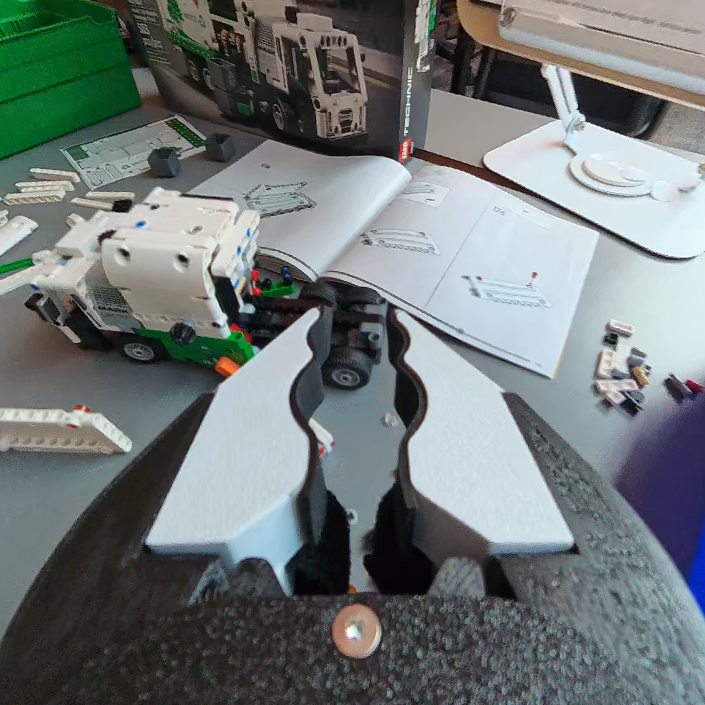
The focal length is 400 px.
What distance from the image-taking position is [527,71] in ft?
3.672

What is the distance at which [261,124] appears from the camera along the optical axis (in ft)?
1.562

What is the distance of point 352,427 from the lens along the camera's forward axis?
0.809 feet

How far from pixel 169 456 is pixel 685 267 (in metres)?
0.401

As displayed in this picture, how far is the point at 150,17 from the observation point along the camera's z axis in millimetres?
457

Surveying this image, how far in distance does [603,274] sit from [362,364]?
22.3 cm

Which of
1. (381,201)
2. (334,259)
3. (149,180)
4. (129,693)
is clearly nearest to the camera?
(129,693)

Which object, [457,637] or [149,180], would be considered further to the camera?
[149,180]

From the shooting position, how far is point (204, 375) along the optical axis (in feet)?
0.907

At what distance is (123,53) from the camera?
50.9cm

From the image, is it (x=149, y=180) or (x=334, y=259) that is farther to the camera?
(x=149, y=180)

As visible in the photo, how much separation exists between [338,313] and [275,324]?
42 millimetres

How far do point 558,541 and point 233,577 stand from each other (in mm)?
52

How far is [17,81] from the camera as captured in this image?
17.68 inches

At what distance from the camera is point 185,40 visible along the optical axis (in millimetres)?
454

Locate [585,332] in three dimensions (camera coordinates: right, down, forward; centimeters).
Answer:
(16.8, -1.4, 28.2)

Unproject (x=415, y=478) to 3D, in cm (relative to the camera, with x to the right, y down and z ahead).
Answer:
(1.2, 2.3, 7.3)
